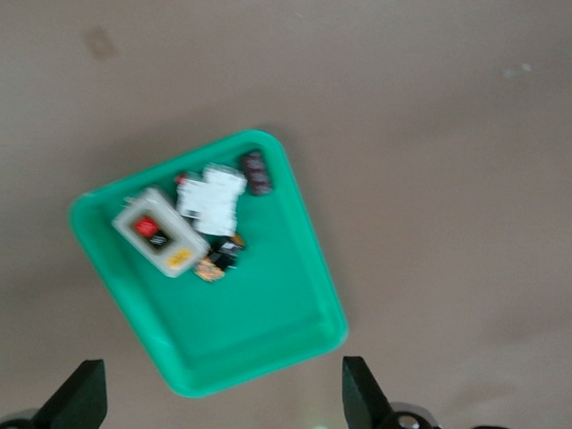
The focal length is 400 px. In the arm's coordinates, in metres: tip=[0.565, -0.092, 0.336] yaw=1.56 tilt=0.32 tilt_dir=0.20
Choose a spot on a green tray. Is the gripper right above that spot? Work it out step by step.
Green tray: pixel (214, 336)
Going straight down, the gripper lands at: (222, 159)
Gap right in the picture ≈ -0.023 m
Gap up in the picture ≈ -0.259 m
Picture right, in the arm's axes = (cos(yaw), sin(yaw)) = (cos(1.56), sin(1.56)) = (0.011, 1.000)
Picture up, in the arm's axes = (-sin(yaw), cos(yaw)) = (-1.000, 0.011)
Move = gap right × picture right + gap up × picture up = -0.023 × (0.011, 1.000) + (-0.259) × (-1.000, 0.011) = (0.259, -0.026) m
Goal = tip + move = (0.565, -0.092) + (0.259, -0.026) = (0.824, -0.118) m
Length of the move = √(0.259² + (-0.026)²) = 0.260 m
Lined up (within 0.02 m)? 0.260 ≥ 0.02, so no
